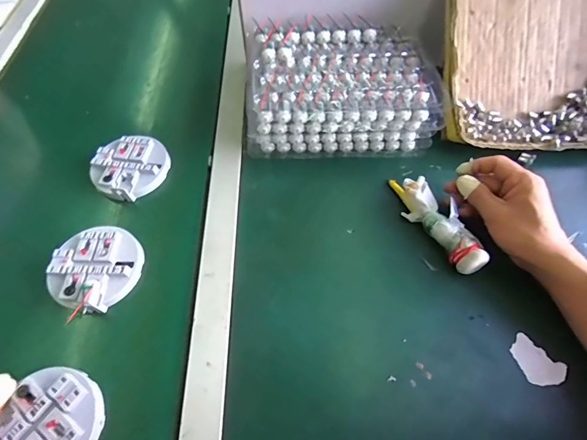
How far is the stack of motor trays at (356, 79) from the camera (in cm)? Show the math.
Endpoints: (246, 91), (440, 89)
Actual size ≈ 28.1 cm
Size in the image = sqrt((440 - 246)^2 + (91 - 89)^2) = 194 px
Focal length ≈ 350 px
Distance = focal length * actual size / size in the image = 350 * 28.1 / 194 = 50.7 cm
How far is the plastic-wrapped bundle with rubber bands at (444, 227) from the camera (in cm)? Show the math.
Endpoints: (392, 179), (473, 273)
Actual size ≈ 15.1 cm
Size in the image = sqrt((473 - 392)^2 + (273 - 179)^2) = 124 px
Distance = focal length * actual size / size in the image = 350 * 15.1 / 124 = 42.6 cm
